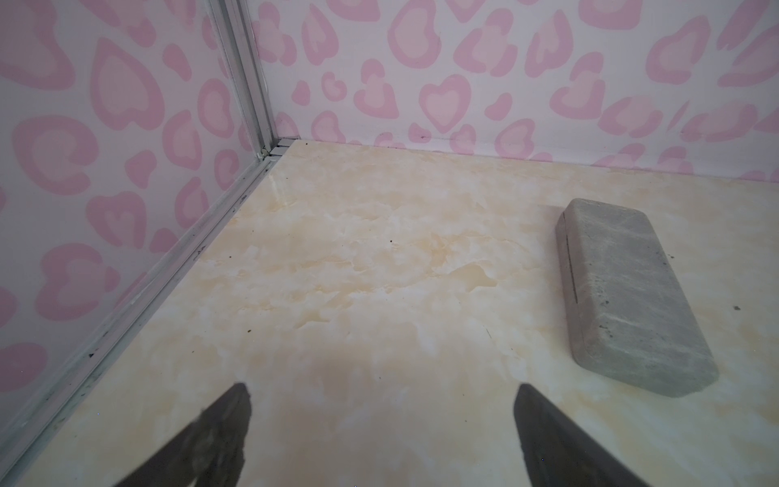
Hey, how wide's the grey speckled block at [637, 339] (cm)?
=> 8.7
